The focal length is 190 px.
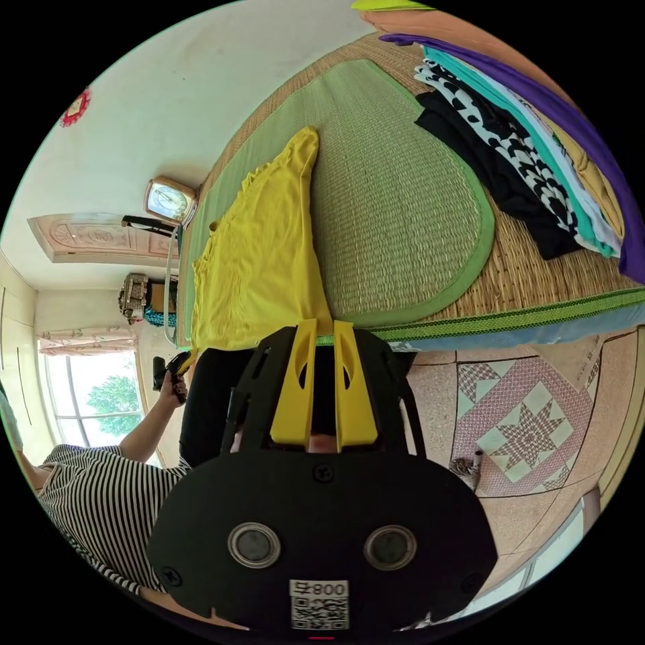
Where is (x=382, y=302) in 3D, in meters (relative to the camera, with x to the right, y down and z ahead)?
(0.052, -0.024, 0.166)

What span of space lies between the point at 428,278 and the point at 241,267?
33.4 cm

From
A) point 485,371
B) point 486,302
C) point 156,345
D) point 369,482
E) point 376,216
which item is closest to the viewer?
point 369,482

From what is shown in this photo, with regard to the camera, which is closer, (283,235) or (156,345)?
(283,235)

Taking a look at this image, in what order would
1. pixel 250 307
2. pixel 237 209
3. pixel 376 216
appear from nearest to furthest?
pixel 376 216 < pixel 250 307 < pixel 237 209

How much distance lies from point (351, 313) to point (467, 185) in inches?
6.73

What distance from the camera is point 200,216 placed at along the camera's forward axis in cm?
71.0

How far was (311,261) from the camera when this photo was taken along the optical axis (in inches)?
8.09

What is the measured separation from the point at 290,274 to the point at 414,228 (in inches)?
5.84

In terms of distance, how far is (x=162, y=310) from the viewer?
1880mm

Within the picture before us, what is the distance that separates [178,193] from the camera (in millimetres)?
708

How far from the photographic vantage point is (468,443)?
508mm

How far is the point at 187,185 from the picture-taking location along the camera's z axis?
73.8 centimetres

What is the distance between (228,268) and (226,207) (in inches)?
10.64

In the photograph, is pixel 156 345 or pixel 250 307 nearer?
pixel 250 307

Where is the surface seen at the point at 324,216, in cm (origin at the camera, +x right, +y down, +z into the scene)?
(-0.1, -14.2, 21.6)

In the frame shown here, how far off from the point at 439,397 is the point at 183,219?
172.7 cm

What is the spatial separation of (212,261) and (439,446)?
41.45 inches

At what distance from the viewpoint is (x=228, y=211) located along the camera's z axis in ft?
1.50

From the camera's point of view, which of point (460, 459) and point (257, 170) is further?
point (460, 459)

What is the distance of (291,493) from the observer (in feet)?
0.13

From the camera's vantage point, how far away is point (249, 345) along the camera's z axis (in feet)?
0.98

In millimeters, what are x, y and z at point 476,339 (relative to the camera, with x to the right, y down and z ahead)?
(125, 9, 127)
